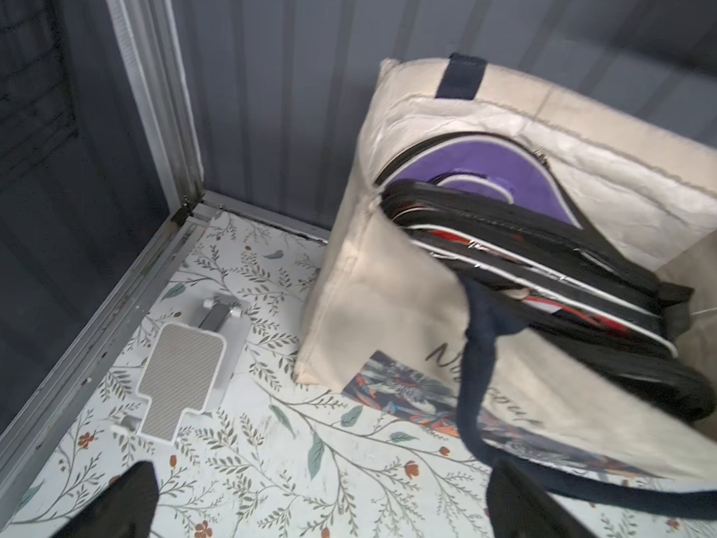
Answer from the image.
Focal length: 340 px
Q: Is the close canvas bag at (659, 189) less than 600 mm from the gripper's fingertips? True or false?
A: True
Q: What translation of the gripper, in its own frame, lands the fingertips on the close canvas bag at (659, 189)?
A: Right by 269 mm / up by 31 mm / forward by 207 mm
